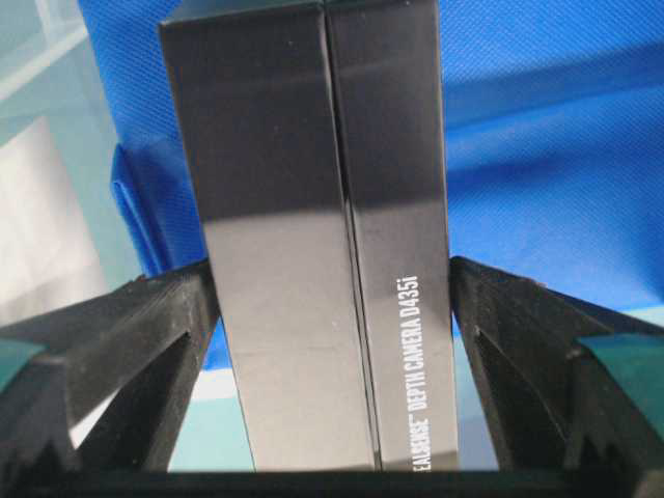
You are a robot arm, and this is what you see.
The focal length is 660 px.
camera range gap the spot at pixel <605, 269> over the spot at pixel <348, 66>	13 cm.
the spot at pixel <205, 383> camera distance	28 cm.
additional distance the spot at pixel <34, 170> beyond the spot at pixel <116, 448>	3 cm.
